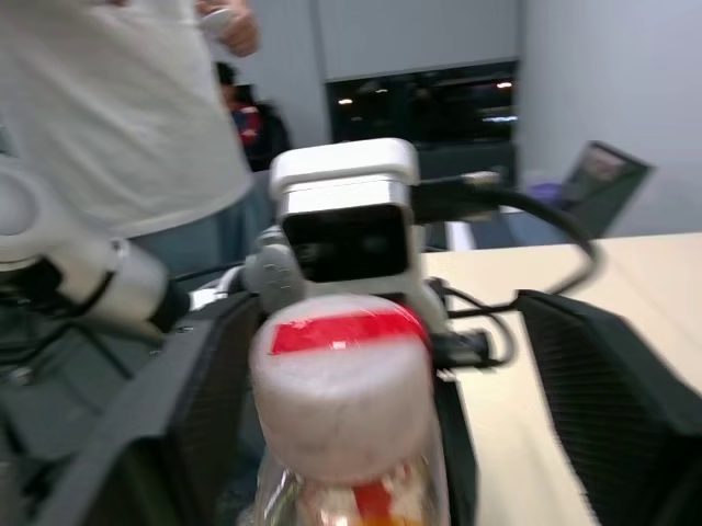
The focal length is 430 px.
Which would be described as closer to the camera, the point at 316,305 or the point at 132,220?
the point at 316,305

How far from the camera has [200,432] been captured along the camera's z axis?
0.069 meters

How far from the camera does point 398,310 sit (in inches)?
3.90

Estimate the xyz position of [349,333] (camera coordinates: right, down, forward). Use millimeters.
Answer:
(1, 16, 95)

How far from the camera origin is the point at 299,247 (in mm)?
141

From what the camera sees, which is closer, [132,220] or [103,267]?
[103,267]

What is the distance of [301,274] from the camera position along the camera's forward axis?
15.5cm

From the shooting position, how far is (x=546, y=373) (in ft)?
0.293

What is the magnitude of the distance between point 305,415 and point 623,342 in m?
0.058

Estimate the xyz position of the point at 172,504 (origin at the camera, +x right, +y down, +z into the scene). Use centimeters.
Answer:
(-2.6, 3.7, 6.5)

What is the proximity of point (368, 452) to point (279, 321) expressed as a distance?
3.5 cm

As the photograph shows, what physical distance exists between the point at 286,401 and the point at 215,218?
2.580 ft

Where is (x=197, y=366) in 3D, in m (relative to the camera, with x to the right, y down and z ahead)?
(-0.024, 0.017, 0.070)

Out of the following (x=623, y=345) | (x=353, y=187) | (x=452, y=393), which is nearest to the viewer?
(x=623, y=345)

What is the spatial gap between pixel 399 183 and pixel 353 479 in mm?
81

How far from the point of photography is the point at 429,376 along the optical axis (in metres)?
0.094

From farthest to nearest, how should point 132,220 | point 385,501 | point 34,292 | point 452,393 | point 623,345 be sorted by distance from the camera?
point 132,220 > point 34,292 > point 452,393 > point 385,501 > point 623,345

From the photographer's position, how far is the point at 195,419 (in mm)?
67

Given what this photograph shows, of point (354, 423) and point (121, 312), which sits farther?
point (121, 312)

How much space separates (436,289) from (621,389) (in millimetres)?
154

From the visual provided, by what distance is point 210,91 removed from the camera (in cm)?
78.9

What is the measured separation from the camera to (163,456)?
0.203 ft
